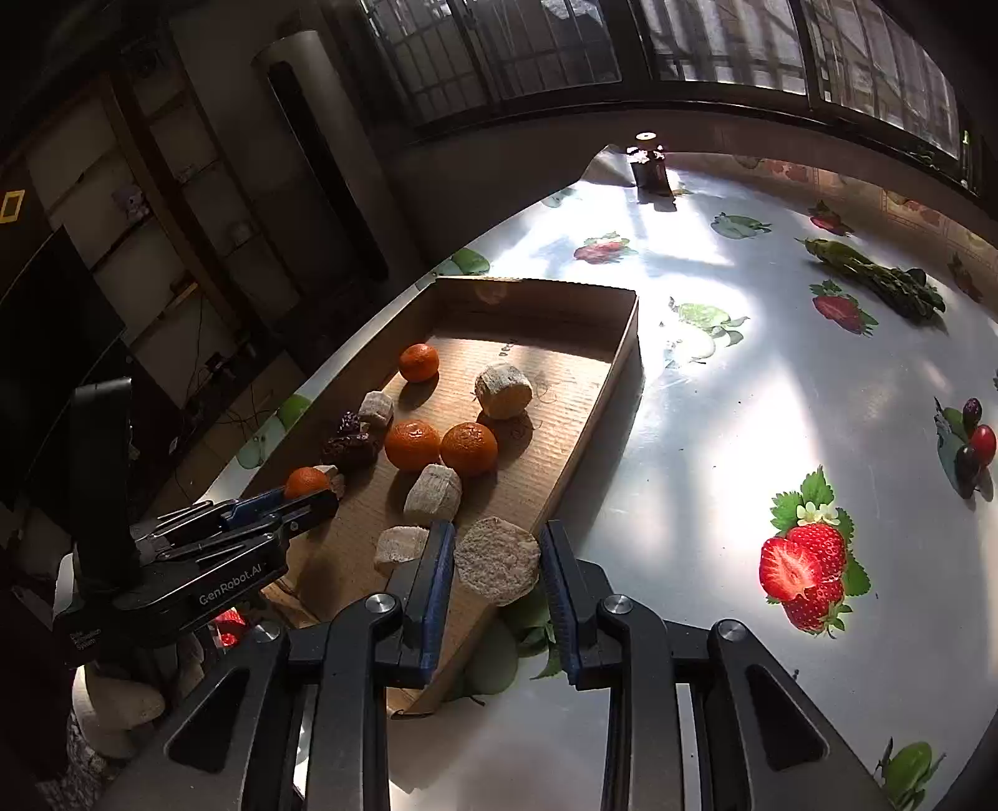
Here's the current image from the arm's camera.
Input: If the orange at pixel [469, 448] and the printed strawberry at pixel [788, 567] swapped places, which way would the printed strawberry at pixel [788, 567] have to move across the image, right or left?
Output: left
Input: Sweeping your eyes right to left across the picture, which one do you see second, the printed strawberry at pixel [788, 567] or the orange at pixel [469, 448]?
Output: the orange
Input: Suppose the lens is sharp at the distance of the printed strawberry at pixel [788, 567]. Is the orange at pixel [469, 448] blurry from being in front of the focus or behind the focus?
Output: behind the focus
